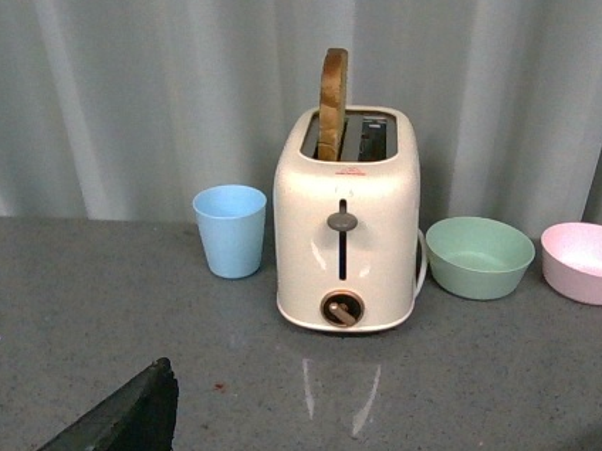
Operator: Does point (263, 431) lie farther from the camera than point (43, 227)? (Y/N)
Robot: N
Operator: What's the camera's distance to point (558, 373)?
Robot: Somewhere near 48.8 centimeters.
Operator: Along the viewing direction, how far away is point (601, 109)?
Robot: About 59.7 centimeters from the camera.
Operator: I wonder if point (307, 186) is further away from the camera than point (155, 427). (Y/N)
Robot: Y
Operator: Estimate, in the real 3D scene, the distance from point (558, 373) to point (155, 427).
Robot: My estimate is 48.4 centimeters.
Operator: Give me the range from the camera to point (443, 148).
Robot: 67.2 centimeters.
